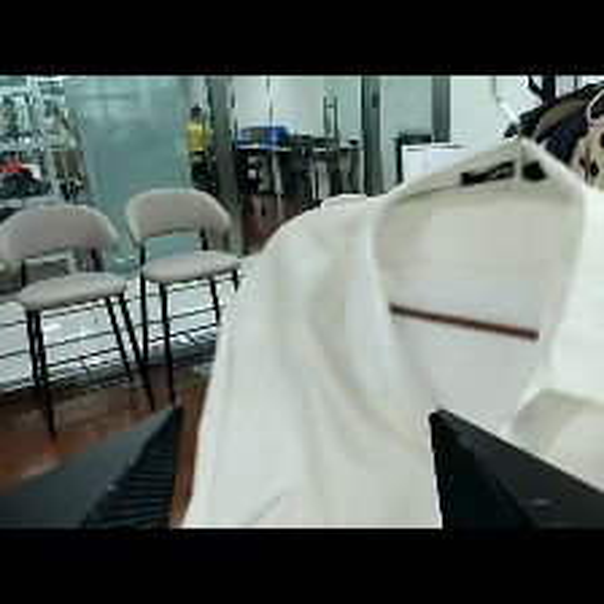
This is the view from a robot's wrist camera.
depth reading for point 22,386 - 11 ft
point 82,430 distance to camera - 9 ft
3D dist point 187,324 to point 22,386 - 3 ft
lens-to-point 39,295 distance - 9 ft
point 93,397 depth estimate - 10 ft
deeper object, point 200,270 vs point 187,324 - point 187,324
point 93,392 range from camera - 11 ft
